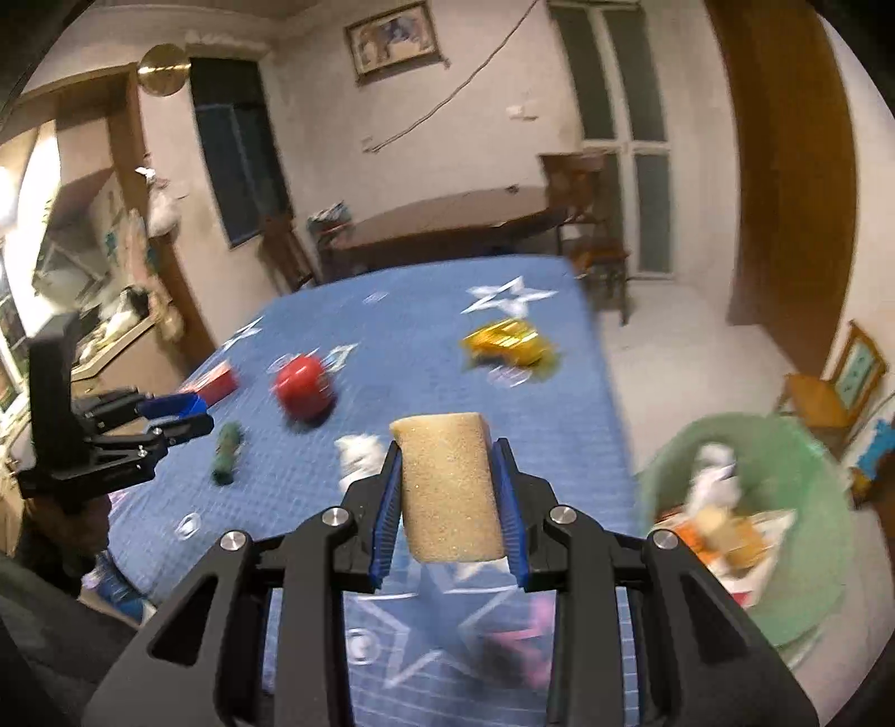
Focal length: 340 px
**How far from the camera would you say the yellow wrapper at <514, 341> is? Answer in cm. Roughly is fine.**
About 38 centimeters

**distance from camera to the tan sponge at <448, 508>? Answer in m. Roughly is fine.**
About 0.09 meters

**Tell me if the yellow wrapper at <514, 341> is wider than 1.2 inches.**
Yes

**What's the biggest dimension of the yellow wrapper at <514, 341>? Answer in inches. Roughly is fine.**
About 4 inches

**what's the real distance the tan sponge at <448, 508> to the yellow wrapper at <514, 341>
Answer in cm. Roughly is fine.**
About 31 centimeters

